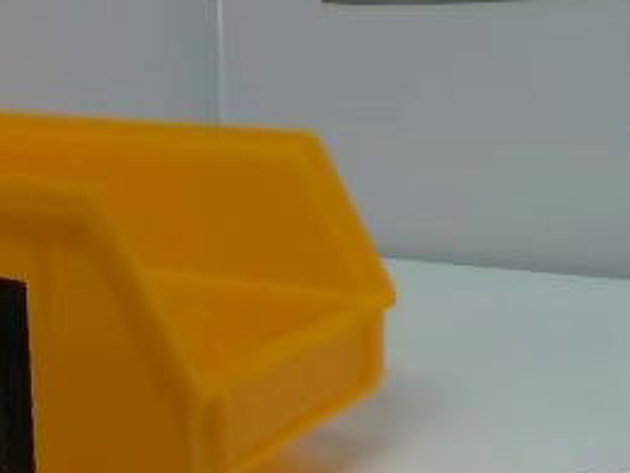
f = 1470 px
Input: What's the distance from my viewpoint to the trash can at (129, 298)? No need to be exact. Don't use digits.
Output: four hundred forty-four millimetres
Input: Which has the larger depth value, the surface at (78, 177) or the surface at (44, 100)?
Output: the surface at (44, 100)
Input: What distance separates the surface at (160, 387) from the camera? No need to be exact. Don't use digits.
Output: four hundred forty-six millimetres
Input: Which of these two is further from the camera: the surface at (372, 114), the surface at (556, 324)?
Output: the surface at (372, 114)
